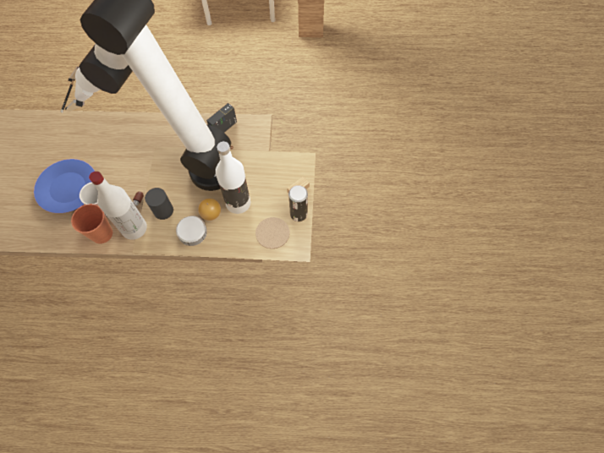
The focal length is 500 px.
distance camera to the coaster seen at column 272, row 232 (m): 1.47
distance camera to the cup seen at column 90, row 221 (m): 1.45
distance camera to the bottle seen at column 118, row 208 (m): 1.30
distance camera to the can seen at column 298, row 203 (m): 1.38
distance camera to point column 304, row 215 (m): 1.46
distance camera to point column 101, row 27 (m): 1.02
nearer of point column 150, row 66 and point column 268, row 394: point column 150, row 66
